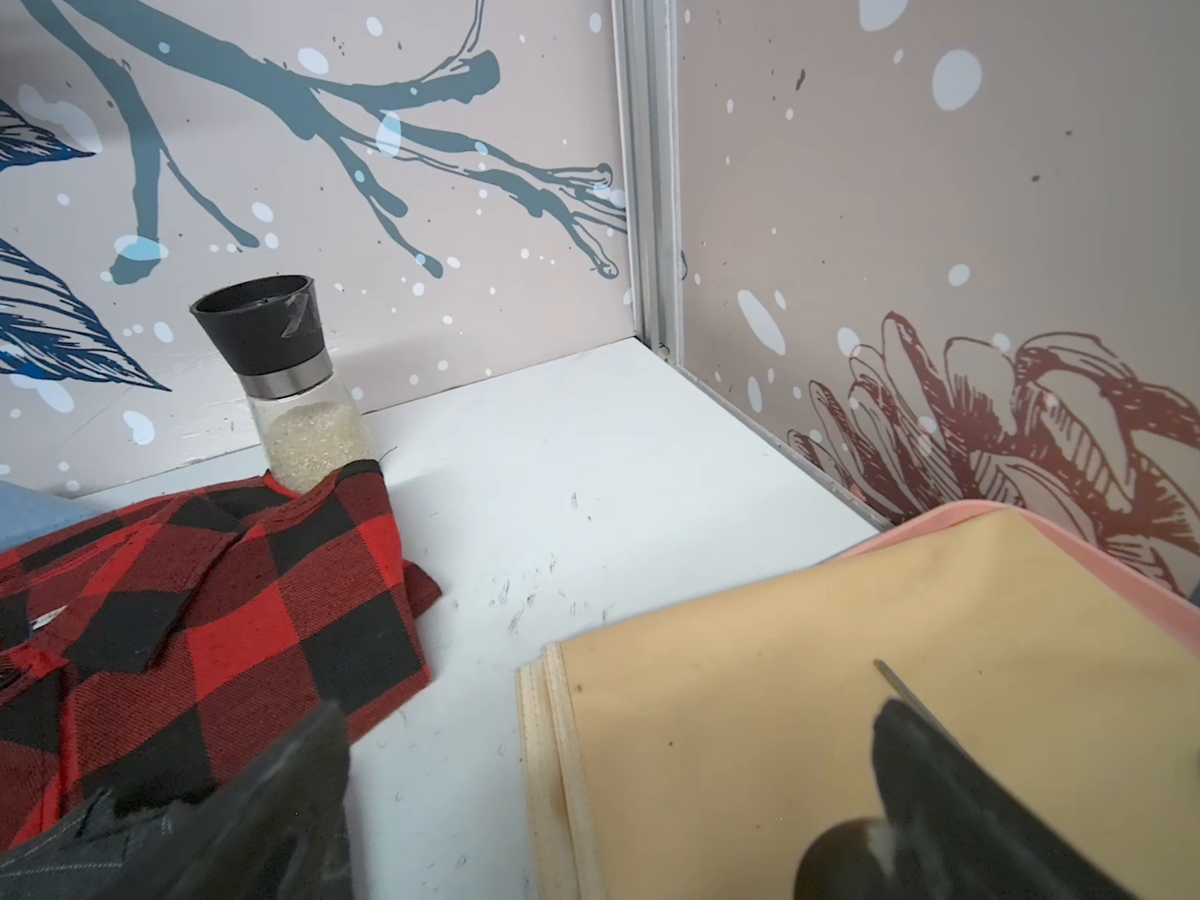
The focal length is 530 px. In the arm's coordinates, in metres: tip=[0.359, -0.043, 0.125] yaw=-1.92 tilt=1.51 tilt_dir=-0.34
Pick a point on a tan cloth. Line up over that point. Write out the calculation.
Tan cloth: pixel (905, 652)
Going straight down, the gripper lands: below the picture
Offset right in the picture ~ 0.121 m
Offset up in the picture ~ 0.092 m
Picture right, in the arm's axes = (cos(yaw), sin(yaw)) = (cos(-1.92), sin(-1.92)) = (-0.342, -0.940)
Picture up, in the arm's axes = (-sin(yaw), cos(yaw)) = (0.940, -0.342)
Move = offset right * picture right + offset up * picture up = 0.121 * (-0.342, -0.940) + 0.092 * (0.940, -0.342) = (0.045, -0.145) m
Goal = tip + move = (0.359, -0.043) + (0.045, -0.145) = (0.404, -0.188) m
Distance to move = sqrt(0.045**2 + (-0.145)**2) = 0.152 m
Already lined up (within 0.02 m)? 0.152 >= 0.02, so no
